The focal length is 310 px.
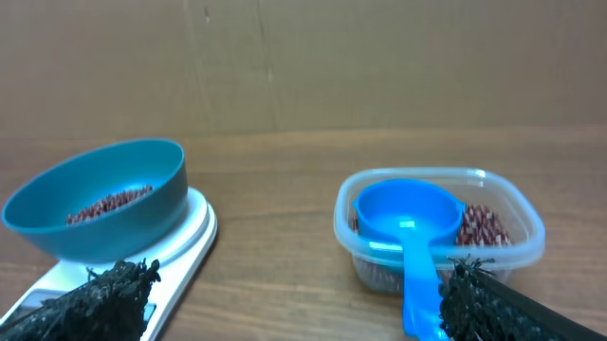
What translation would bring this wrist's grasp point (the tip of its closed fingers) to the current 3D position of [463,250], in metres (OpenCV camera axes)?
(0.116, 0.024, 0.124)

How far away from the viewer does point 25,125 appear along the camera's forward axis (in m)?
0.75

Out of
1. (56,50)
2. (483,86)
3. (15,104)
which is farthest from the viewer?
(15,104)

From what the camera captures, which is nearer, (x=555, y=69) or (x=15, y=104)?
(x=555, y=69)

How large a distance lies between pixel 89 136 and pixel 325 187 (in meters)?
0.62

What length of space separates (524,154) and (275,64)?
0.43 m

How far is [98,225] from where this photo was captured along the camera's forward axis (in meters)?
0.25

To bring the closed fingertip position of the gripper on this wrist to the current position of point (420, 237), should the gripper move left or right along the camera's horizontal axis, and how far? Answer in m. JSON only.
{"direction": "right", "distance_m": 0.088}

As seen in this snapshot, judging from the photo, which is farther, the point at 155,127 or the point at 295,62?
the point at 155,127

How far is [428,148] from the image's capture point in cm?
50.0

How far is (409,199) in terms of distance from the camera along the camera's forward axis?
30.3cm

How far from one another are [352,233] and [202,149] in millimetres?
431

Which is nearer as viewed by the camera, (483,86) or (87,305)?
(87,305)

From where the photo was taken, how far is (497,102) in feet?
1.73

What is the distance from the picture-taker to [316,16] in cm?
51.2

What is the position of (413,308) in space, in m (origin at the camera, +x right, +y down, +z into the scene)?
(0.065, 0.080, 0.174)

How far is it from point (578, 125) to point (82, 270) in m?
0.74

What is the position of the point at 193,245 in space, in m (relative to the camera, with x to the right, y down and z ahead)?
(-0.113, 0.082, 0.325)

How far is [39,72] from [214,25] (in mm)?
432

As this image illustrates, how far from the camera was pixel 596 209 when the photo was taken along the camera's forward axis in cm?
33.7

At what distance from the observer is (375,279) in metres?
0.26

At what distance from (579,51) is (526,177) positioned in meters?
0.24

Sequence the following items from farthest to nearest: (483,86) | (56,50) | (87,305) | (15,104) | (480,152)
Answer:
(15,104) > (56,50) > (483,86) > (480,152) > (87,305)

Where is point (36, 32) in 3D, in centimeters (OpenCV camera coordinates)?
(-53.4, -27.6, 61.7)

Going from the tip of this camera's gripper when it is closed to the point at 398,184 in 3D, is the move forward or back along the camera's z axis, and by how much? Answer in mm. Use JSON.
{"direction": "forward", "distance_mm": 206}

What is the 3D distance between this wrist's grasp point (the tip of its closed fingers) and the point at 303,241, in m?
0.26

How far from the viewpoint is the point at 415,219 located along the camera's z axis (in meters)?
0.30
